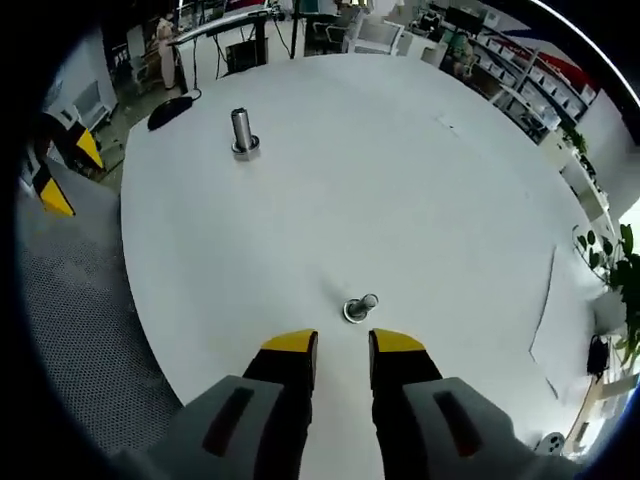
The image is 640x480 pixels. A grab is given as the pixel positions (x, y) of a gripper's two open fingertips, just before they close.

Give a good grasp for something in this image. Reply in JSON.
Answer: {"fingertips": [[220, 135], [266, 128]]}

